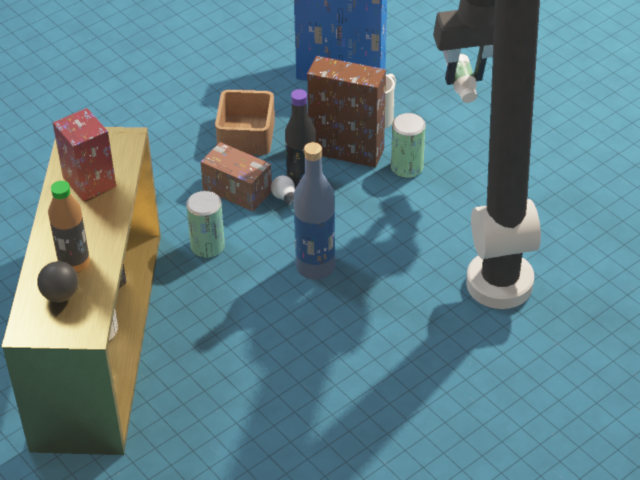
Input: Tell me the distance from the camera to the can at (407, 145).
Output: Around 2.97 m.
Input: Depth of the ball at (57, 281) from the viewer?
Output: Around 2.38 m.
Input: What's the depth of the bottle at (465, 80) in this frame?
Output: Around 2.83 m.
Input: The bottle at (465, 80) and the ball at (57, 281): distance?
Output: Around 0.91 m.
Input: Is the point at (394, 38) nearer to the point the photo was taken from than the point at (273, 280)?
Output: No.
